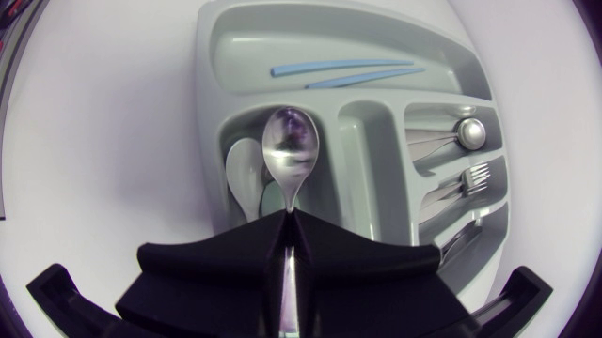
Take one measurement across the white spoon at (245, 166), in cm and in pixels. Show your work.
Actual size ≈ 4.7 cm
Edges: (245, 138), (245, 216)
Apparent size = 216 − 138 = 78 px
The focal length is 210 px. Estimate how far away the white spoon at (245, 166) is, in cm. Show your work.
Distance = focal length × actual size / apparent size = 210 × 4.7 / 78 = 12.7 cm
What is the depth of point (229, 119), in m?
0.11
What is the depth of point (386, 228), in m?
0.14
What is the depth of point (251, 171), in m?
0.13
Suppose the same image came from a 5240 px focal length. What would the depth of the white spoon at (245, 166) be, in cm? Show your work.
Distance = focal length × actual size / apparent size = 5240 × 4.7 / 78 = 315.7 cm
